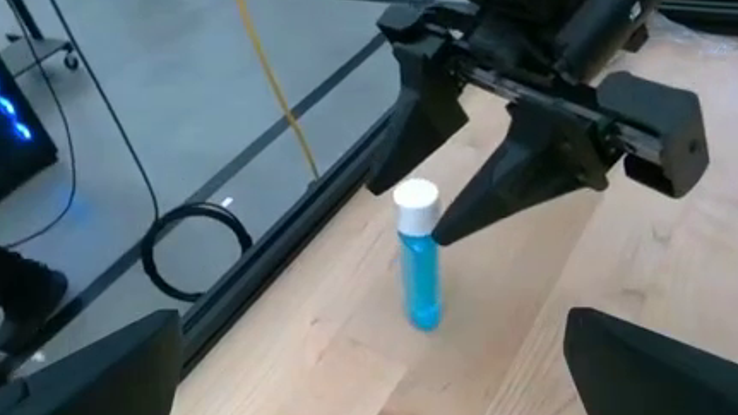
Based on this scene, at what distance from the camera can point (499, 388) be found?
0.978 ft

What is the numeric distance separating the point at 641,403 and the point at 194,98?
2507mm

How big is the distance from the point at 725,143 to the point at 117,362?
0.45 meters

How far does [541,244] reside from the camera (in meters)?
0.37

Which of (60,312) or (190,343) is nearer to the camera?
(190,343)

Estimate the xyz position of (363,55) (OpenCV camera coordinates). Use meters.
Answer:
(-0.028, -0.656, 2.443)

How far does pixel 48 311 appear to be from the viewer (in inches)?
60.52

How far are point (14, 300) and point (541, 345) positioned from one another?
160.8 cm

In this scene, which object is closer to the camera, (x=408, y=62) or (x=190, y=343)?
(x=408, y=62)

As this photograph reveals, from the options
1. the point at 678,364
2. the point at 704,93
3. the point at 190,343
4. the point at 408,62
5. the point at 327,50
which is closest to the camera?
the point at 678,364

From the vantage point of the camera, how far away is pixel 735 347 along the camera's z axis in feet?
0.98

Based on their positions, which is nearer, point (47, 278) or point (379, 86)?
point (47, 278)

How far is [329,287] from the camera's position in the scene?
365 millimetres

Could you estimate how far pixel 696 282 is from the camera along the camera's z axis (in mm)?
332

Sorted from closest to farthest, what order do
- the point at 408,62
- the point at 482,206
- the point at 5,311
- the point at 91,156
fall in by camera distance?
the point at 482,206 < the point at 408,62 < the point at 5,311 < the point at 91,156

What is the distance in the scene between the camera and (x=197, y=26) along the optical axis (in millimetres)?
2993

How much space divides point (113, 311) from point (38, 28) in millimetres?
2307

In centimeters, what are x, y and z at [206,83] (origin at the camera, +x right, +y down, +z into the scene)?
(-74.2, -56.2, 248.2)

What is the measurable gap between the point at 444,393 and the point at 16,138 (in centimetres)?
237.4

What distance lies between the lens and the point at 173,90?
8.171 ft

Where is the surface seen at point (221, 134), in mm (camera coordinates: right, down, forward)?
(-582, -285, 2150)

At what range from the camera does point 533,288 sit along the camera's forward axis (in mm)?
343

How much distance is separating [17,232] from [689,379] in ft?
7.33
